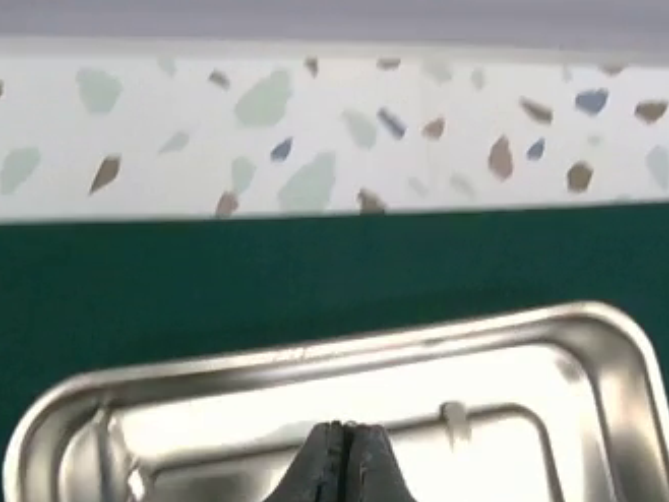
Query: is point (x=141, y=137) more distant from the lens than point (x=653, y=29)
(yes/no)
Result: No.
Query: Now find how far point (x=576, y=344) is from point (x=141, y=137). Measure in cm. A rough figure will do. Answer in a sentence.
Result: The segment joining point (x=141, y=137) and point (x=576, y=344) has a length of 21 centimetres.
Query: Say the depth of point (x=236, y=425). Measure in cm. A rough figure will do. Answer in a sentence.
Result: From the viewpoint of this photo, point (x=236, y=425) is 32 centimetres away.
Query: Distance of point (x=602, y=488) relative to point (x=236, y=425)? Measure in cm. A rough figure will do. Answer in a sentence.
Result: In the real scene, point (x=236, y=425) and point (x=602, y=488) are separated by 16 centimetres, point to point.
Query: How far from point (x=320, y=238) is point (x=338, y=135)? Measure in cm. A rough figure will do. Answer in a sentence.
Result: The vector from point (x=338, y=135) to point (x=320, y=238) has a length of 5 centimetres.
